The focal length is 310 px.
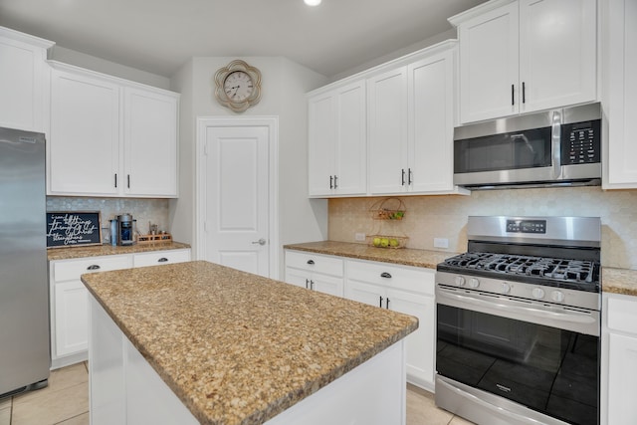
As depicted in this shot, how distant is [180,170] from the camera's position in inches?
130

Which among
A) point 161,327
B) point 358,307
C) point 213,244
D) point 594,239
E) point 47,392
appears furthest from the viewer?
point 213,244

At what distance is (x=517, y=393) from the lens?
1728 millimetres

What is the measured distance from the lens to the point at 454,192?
2283 mm

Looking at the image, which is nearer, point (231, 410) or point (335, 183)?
point (231, 410)

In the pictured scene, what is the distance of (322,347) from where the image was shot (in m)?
0.76

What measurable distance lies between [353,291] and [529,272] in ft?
4.10

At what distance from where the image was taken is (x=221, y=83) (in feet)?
10.1

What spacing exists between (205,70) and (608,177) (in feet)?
10.8

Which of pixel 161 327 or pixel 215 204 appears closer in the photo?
pixel 161 327

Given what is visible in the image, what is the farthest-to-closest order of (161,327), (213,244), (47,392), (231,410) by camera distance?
1. (213,244)
2. (47,392)
3. (161,327)
4. (231,410)

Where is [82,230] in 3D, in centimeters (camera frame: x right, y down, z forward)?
(-229, 17, 303)

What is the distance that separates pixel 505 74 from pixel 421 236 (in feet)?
4.49

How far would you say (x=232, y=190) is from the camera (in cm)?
313

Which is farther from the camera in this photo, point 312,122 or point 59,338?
point 312,122

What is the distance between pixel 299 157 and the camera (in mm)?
3256

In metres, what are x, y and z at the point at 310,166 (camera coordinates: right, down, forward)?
(-0.09, -0.48, 3.29)

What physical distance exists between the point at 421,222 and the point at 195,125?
7.73 feet

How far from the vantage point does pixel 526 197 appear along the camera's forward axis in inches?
87.2

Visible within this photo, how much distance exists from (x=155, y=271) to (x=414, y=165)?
6.38 feet

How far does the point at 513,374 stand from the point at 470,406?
351 mm

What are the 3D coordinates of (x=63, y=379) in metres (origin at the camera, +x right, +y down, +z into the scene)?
(-1.97, 1.29, 2.42)

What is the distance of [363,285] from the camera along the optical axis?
249 cm
